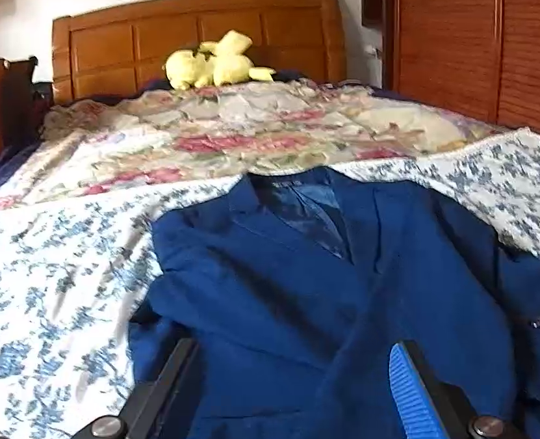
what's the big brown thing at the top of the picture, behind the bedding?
that's the bed's wooden headboard.
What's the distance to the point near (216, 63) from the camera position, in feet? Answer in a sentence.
In camera coordinates, the point near (216, 63) has a depth of 5.4 ft.
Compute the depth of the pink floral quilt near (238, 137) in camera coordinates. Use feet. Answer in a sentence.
From the lens, the pink floral quilt near (238, 137) is about 3.7 ft away.
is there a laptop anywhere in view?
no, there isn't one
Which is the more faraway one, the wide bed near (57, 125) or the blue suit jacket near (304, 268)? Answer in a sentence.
Depth comparison of the wide bed near (57, 125) and the blue suit jacket near (304, 268): the farther is the wide bed.
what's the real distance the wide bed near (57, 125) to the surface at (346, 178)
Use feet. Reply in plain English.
Straight-line distance, the wide bed near (57, 125) to the surface at (346, 178): 4.1 ft.
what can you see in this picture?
a dark blue jacket on a bed with floral bedding, something soft and yellow near the wooden headboard, some wooden furniture, and the gripper's fingers.
